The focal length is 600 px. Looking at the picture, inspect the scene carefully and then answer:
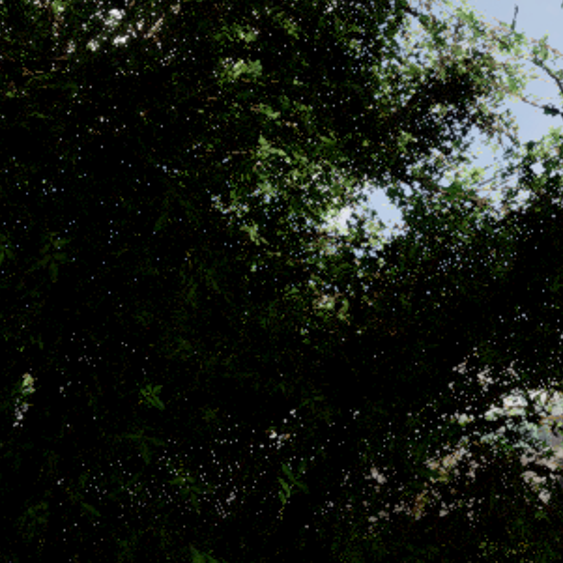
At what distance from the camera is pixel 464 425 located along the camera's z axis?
255 centimetres

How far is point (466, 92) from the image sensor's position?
6.57 metres

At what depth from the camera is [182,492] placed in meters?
1.78

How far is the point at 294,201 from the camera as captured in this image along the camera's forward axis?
7.63ft

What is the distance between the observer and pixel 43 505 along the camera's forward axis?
5.87ft
